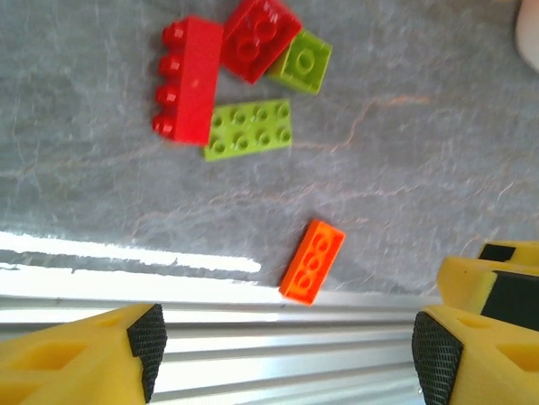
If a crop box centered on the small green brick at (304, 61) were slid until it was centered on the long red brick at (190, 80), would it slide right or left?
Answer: left
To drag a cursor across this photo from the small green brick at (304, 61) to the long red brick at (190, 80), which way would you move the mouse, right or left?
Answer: left
